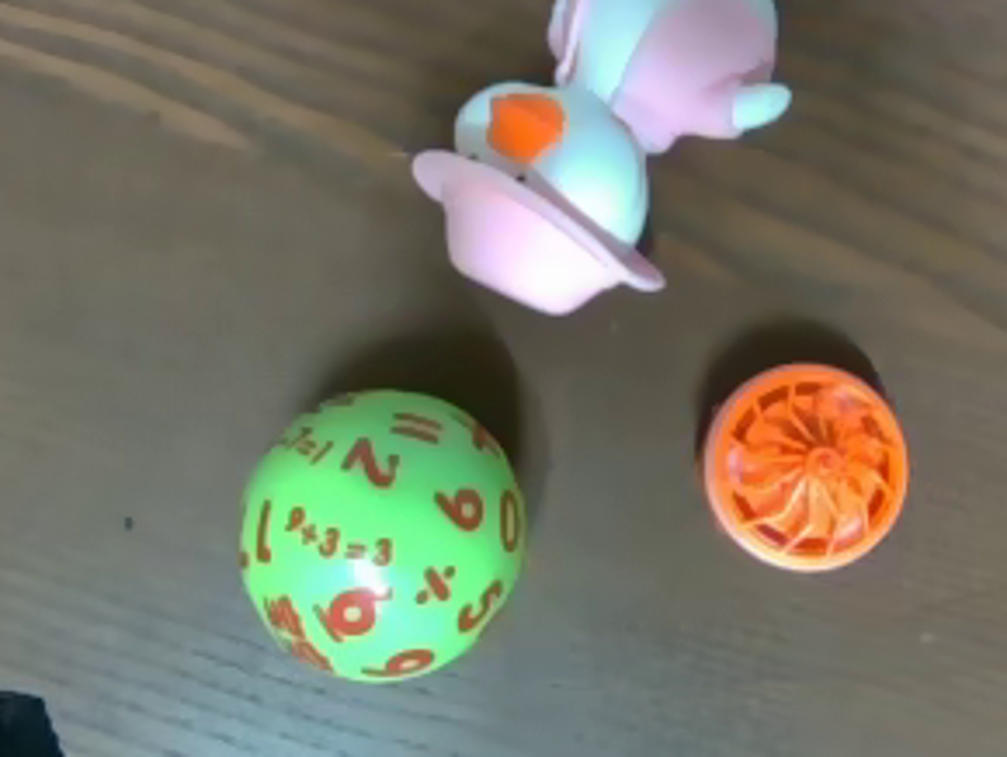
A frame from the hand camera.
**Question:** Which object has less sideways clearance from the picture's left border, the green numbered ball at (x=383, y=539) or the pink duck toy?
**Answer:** the green numbered ball

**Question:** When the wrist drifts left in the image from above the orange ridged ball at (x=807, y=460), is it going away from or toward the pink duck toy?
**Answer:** toward

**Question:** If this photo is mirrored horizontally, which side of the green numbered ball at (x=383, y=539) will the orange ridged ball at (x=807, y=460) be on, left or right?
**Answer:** left

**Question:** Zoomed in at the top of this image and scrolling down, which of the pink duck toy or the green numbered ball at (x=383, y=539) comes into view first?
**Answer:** the pink duck toy

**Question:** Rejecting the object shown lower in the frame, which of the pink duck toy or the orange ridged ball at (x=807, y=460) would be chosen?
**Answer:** the pink duck toy

